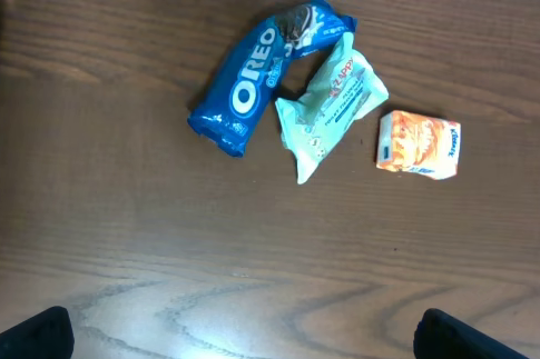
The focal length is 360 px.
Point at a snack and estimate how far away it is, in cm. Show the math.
Pixel: (346, 90)
Endpoints: (285, 146), (368, 62)
Apparent size = √((368 − 285)² + (146 − 62)²) = 118 px
Actual size ≈ 10.6 cm
Distance from the camera = focal length × actual size / apparent size = 360 × 10.6 / 118 = 32.3 cm
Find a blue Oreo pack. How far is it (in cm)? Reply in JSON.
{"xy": [304, 29], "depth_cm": 31.7}
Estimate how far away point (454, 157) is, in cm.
34.9
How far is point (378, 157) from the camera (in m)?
0.368
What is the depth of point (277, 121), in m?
0.358
